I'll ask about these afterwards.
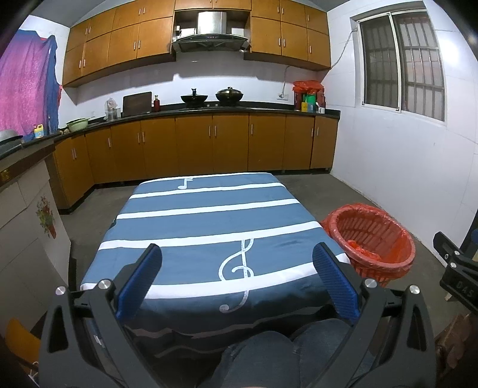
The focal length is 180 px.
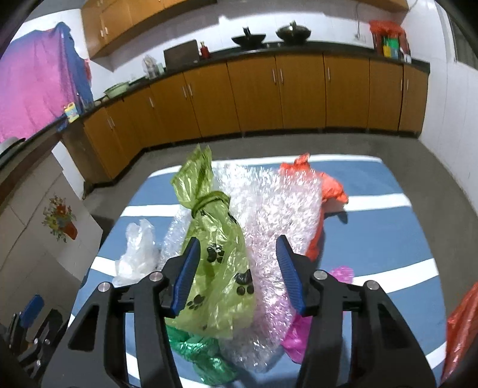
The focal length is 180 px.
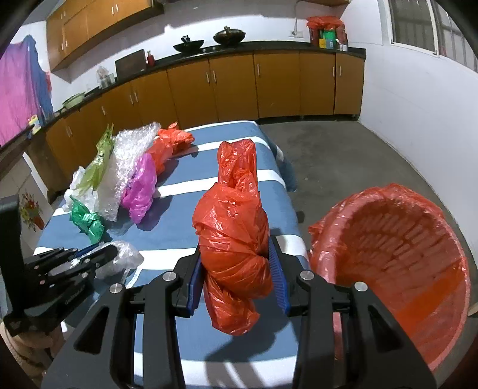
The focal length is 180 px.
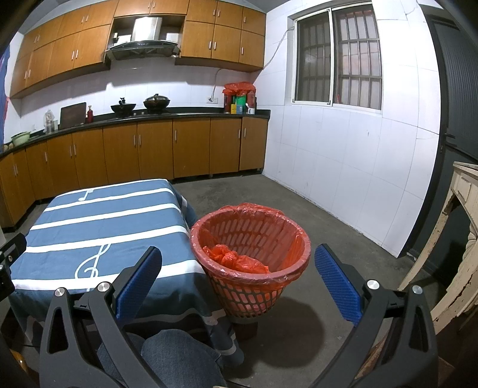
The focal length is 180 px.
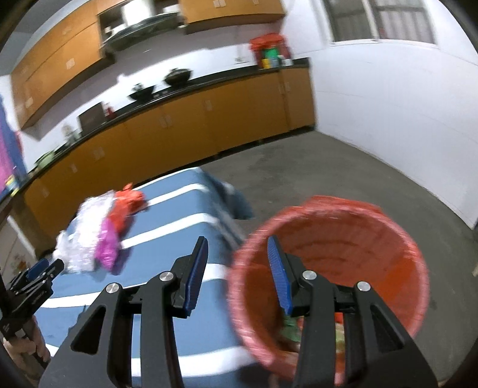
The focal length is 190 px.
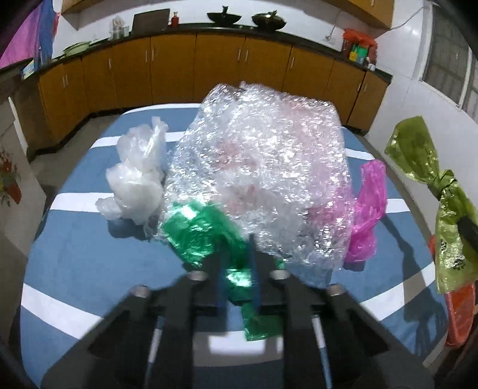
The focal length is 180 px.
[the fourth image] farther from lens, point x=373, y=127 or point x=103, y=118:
point x=103, y=118
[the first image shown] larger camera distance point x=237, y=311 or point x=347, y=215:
point x=347, y=215
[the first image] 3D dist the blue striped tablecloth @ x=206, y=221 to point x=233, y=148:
1552 millimeters
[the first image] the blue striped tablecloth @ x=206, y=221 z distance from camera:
452 millimeters
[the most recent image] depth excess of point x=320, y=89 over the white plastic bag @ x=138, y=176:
1213 millimeters
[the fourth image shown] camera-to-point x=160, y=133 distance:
1692 millimeters
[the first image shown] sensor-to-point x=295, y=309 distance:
294 millimeters
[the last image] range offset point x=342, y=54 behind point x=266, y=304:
1300 millimeters
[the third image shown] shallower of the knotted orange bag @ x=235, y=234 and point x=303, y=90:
the knotted orange bag @ x=235, y=234
